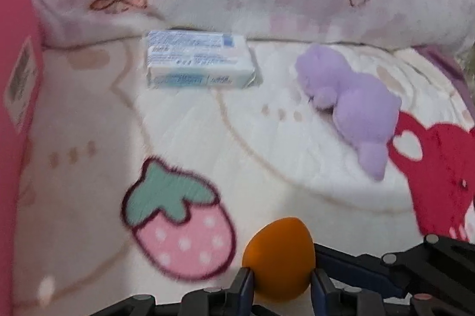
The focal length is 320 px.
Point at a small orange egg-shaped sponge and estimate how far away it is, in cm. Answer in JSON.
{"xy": [279, 254], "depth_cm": 14.9}
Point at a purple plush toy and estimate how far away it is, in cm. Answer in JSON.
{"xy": [366, 110], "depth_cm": 23.6}
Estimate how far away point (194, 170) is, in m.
0.202
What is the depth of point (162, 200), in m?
0.187
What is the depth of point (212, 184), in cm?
20.3
